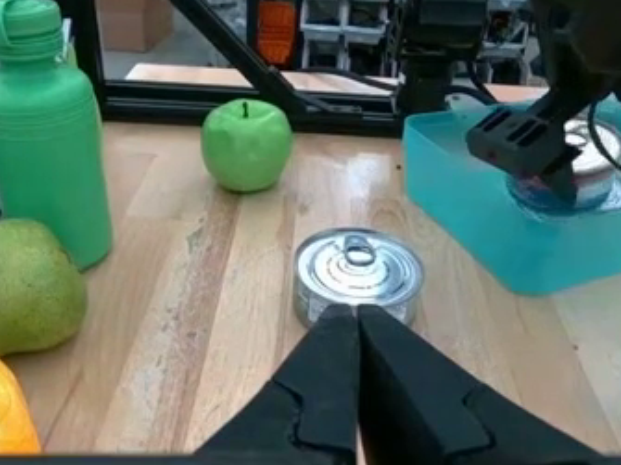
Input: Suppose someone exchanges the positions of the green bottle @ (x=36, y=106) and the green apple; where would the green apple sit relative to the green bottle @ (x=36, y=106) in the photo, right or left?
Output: left
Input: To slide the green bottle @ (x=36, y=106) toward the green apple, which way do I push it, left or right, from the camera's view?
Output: right
